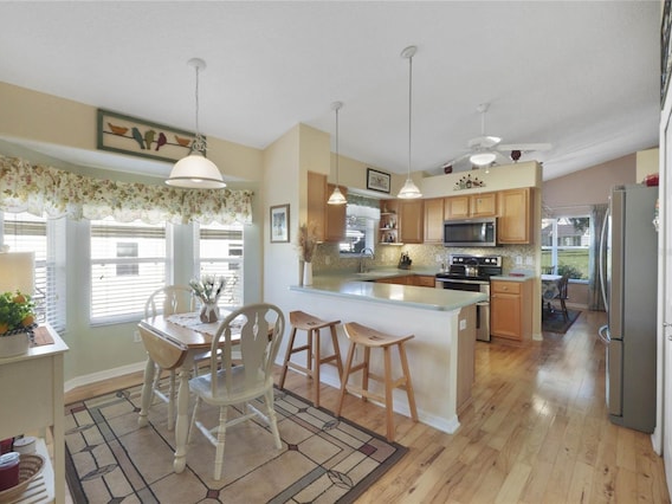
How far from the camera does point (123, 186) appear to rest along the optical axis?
3071 millimetres

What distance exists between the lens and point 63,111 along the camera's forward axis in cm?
242

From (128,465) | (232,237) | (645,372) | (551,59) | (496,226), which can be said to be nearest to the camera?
(128,465)

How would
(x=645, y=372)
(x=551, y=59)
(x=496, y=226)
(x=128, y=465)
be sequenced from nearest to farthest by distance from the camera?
(x=128, y=465) → (x=645, y=372) → (x=551, y=59) → (x=496, y=226)

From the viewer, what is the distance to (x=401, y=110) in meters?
3.51

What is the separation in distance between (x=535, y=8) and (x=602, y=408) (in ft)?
10.2

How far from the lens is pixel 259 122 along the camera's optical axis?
10.8 feet

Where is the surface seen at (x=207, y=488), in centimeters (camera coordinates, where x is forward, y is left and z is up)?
(172, 71, -131)

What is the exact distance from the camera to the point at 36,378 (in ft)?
4.77

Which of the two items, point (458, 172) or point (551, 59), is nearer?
point (551, 59)

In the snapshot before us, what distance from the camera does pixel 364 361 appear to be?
2627 mm

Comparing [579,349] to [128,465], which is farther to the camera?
[579,349]

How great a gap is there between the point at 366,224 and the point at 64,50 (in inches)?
167

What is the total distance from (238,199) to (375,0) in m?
2.42

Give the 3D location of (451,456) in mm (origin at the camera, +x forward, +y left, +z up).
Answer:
(2067, -731, -1305)

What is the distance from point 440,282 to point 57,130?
4.82 metres

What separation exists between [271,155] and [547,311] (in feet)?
19.0

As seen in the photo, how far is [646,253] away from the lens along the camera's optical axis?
2347 mm

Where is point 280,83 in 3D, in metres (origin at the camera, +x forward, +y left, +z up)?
(2.72, 0.48, 1.46)

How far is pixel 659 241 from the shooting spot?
209 centimetres

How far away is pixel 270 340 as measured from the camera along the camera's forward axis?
227 centimetres

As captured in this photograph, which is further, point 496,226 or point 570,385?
point 496,226

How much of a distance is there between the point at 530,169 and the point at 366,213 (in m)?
2.41
